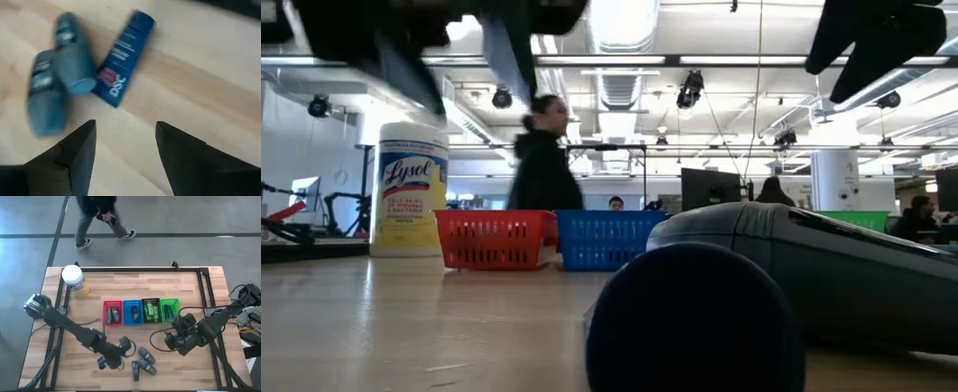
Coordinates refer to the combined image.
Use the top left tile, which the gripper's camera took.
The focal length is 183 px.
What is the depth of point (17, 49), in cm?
28.6
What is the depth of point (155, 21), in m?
0.217
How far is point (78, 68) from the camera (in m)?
0.193
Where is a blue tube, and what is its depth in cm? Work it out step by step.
Position in the image: (124, 57)
Opposite edges: (103, 99), (142, 12)
Apparent size = sqrt((142 - 103)^2 + (99 - 12)^2) = 95 px
Actual size: about 10.4 cm
Depth = focal length * actual size / apparent size = 183 * 10.4 / 95 = 20.0 cm
